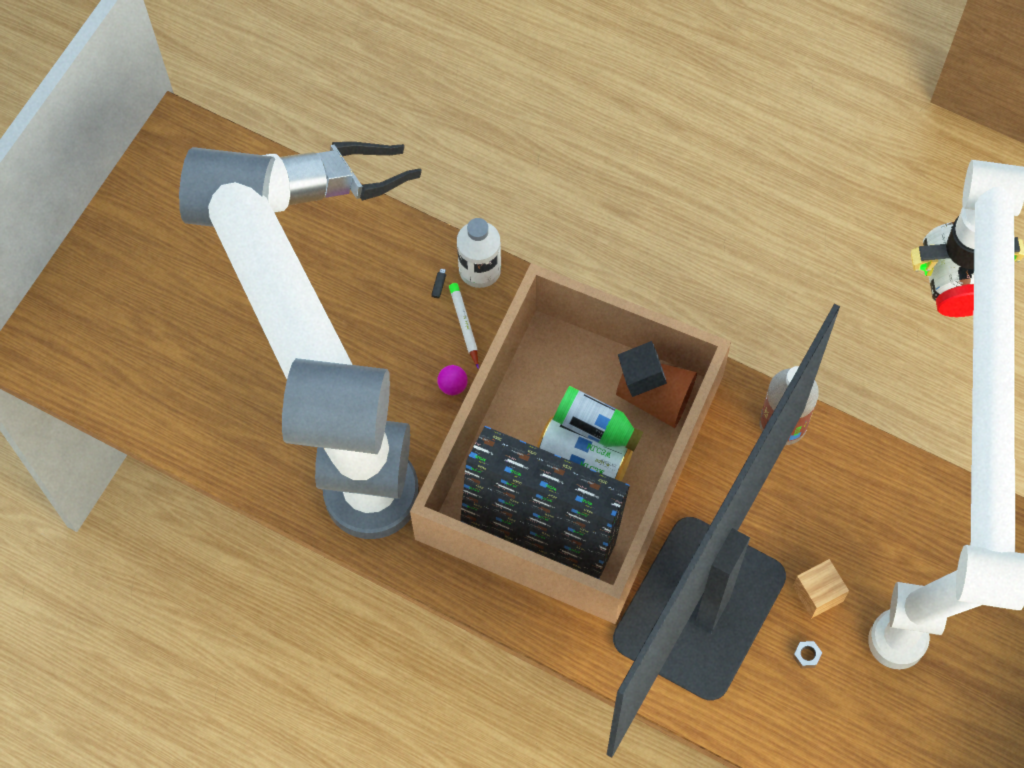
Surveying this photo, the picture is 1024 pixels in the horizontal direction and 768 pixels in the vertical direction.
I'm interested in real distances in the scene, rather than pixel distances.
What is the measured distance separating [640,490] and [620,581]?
0.680 feet

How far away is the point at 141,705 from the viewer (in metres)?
3.31

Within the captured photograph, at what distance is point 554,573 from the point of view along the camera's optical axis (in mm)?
2532

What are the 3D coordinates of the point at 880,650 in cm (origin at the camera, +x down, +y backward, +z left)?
(35.4, -256.9, -49.0)

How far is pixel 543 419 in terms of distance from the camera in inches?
107.68

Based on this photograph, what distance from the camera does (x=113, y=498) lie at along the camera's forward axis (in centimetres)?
345.4

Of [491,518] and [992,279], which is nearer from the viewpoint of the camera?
[992,279]

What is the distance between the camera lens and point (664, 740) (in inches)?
129.00

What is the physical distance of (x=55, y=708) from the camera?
330.8 centimetres

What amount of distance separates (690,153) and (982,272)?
154.8 centimetres

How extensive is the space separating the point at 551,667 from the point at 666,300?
3.789ft

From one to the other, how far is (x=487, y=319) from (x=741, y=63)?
1228 millimetres

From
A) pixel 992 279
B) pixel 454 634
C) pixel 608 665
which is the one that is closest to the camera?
pixel 992 279

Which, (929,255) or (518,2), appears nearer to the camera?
(929,255)

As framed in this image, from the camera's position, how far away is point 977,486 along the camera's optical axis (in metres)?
2.05

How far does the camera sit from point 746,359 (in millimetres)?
3547

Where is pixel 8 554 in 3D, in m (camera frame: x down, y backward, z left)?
(0.301, -3.416, 0.890)
